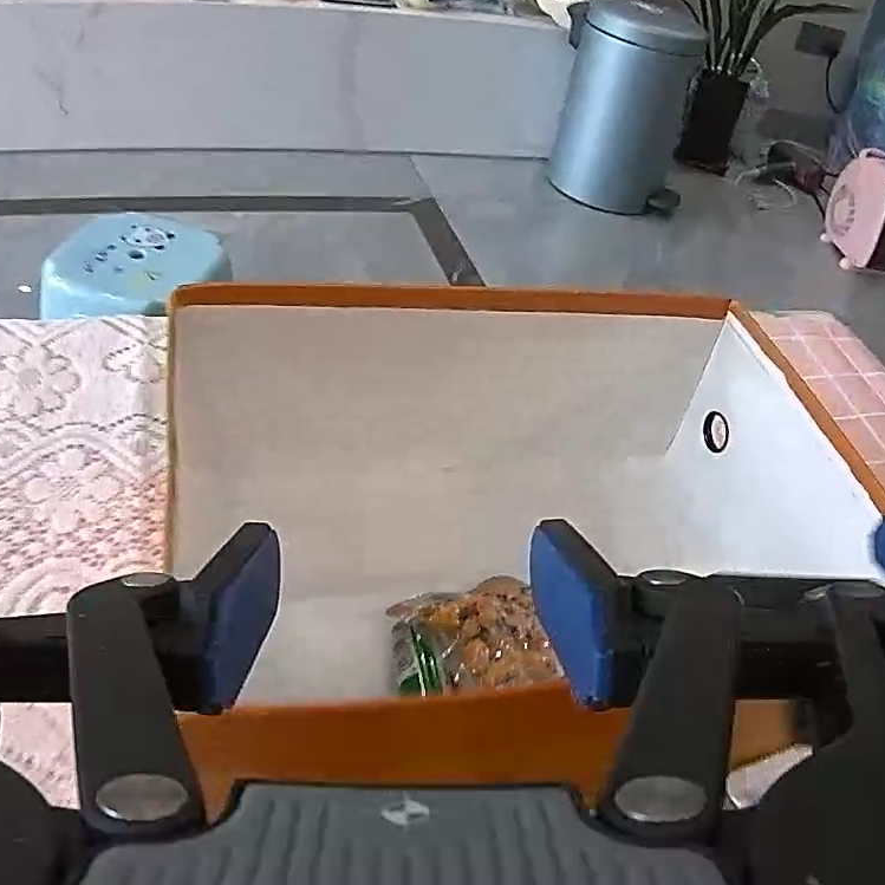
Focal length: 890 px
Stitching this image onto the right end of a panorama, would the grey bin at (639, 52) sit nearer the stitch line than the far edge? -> no
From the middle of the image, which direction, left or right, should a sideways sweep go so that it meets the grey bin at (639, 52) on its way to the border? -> right
